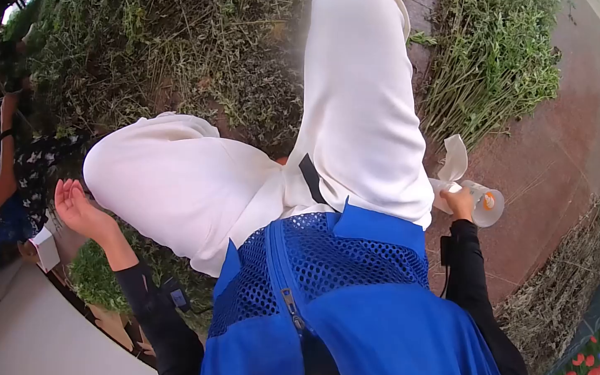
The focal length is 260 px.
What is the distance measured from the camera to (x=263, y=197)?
447 mm

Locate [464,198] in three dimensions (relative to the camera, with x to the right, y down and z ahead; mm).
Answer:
(390, 27, 518)

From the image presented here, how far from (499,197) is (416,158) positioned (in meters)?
0.51

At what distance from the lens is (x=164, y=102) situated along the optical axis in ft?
2.57

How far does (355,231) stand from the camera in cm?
29.1

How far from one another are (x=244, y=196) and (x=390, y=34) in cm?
34.2

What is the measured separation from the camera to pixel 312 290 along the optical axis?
226 mm

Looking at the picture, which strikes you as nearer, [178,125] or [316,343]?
[316,343]

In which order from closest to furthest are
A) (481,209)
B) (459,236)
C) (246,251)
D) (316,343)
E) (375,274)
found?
(316,343) < (375,274) < (246,251) < (459,236) < (481,209)

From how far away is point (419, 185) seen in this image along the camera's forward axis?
34.6 centimetres

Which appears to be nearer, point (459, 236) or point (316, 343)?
point (316, 343)

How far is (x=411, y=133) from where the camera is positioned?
0.973ft

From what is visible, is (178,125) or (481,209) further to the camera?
(481,209)

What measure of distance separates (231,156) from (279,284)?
334mm

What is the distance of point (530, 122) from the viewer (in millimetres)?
614

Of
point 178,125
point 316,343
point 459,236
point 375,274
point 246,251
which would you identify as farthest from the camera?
point 178,125

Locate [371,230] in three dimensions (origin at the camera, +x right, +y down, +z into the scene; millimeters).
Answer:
(88, 54, 306)

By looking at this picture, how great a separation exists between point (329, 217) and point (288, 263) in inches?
3.50

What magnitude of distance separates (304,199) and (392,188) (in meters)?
0.16

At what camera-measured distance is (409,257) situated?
0.932 feet

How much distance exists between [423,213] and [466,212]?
0.22 meters

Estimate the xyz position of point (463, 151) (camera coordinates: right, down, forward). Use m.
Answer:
(0.435, -0.097, 0.579)

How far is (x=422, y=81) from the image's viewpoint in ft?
2.13
